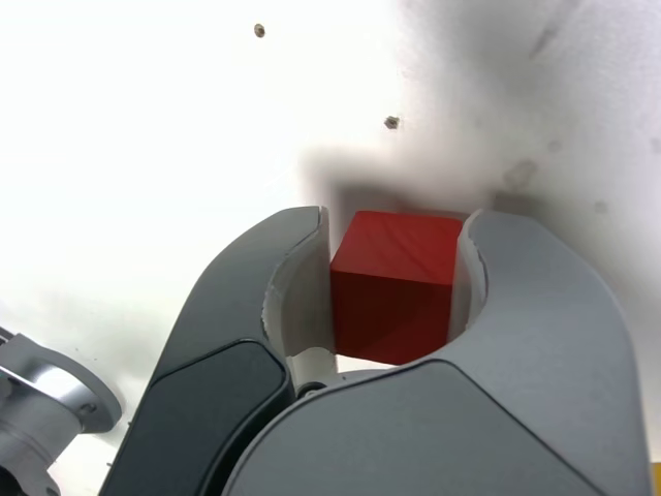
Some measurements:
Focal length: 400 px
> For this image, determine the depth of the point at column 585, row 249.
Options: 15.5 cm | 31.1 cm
15.5 cm
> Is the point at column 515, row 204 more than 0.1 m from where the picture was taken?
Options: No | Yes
Yes
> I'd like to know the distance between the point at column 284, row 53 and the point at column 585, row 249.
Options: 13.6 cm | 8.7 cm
13.6 cm
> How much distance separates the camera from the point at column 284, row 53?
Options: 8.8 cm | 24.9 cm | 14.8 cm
14.8 cm
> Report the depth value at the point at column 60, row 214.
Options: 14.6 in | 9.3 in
9.3 in
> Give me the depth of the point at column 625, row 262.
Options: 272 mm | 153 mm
153 mm
